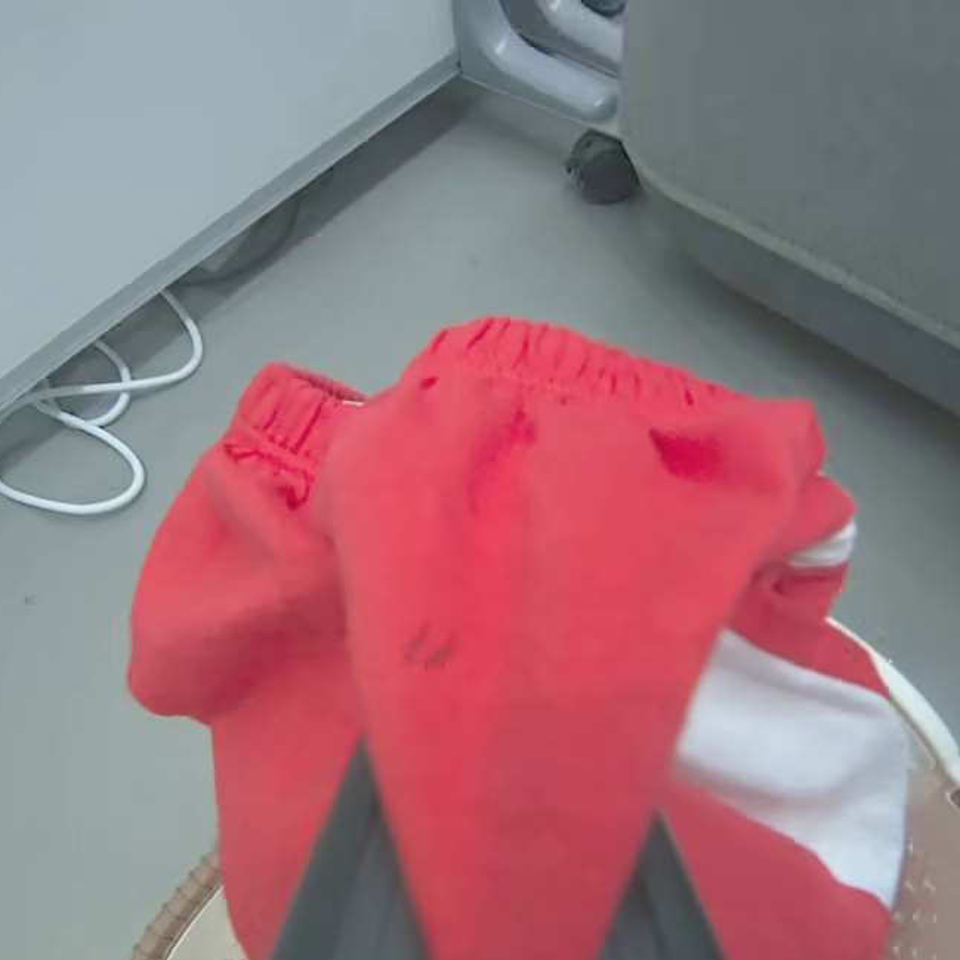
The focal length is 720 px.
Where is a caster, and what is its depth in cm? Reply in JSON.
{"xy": [601, 167], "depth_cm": 59.5}
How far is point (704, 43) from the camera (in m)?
0.367
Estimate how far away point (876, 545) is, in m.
0.448
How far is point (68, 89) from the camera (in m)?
0.418
